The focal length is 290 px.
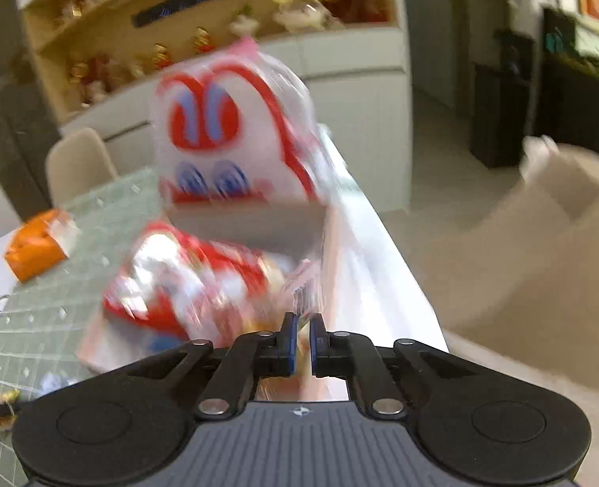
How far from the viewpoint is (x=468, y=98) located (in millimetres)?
2191

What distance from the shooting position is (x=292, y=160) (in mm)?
275

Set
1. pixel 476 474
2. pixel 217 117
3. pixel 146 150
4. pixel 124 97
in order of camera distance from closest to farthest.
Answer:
pixel 476 474, pixel 217 117, pixel 124 97, pixel 146 150

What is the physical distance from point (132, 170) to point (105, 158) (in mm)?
195

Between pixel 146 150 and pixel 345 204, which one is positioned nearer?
pixel 345 204

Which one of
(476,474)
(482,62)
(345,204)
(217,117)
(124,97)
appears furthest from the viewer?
(482,62)

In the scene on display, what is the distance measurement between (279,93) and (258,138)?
0.157ft

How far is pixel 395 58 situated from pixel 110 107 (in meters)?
1.265

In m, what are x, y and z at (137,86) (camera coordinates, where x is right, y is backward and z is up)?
(-0.699, -1.008, 0.683)

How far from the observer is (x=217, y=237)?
1.022ft

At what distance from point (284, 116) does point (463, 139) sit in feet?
7.887

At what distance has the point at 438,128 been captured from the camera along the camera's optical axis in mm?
2268

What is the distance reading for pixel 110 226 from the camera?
0.447m

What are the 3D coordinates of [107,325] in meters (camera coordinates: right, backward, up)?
(-0.170, -0.215, -0.072)

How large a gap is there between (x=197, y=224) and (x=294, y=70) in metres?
0.990

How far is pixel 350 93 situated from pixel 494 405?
1.255 meters

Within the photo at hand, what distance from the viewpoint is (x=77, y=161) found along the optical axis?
102.0 cm

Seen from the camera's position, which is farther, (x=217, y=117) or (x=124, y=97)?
(x=124, y=97)

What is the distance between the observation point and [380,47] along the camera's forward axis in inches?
38.05

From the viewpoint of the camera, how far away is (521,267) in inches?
12.99

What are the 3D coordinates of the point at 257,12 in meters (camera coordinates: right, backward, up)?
(-0.194, -1.041, 1.061)

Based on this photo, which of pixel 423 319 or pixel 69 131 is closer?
pixel 423 319

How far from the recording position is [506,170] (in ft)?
5.555
